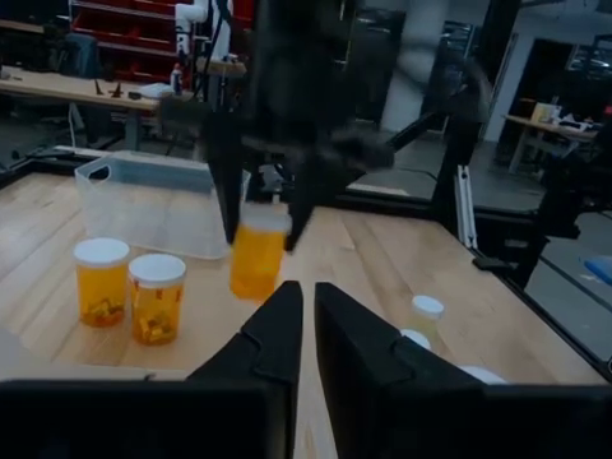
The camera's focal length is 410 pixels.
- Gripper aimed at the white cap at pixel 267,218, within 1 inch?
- nope
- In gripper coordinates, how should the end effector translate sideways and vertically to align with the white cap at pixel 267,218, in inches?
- 0.8 inches left and 1.7 inches down
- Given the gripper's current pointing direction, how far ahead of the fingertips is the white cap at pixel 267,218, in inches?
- 8.4 inches
